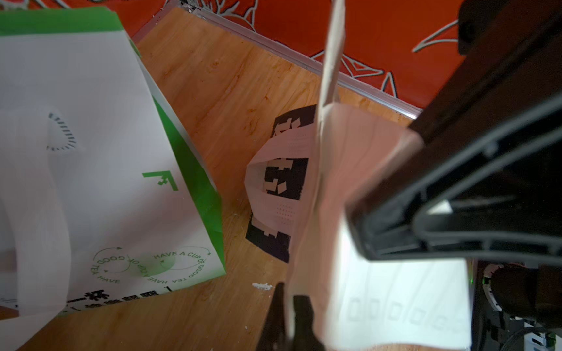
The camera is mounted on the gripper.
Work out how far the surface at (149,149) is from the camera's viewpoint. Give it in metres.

It's 0.143 metres away.

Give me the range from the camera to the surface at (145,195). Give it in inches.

Close to 6.5 inches.

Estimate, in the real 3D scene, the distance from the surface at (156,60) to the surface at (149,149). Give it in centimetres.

It's about 36.9 centimetres.

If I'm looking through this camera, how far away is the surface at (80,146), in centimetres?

13.4 centimetres, roughly.

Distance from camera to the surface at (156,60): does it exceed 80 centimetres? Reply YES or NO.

NO

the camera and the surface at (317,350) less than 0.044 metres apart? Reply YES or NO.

NO

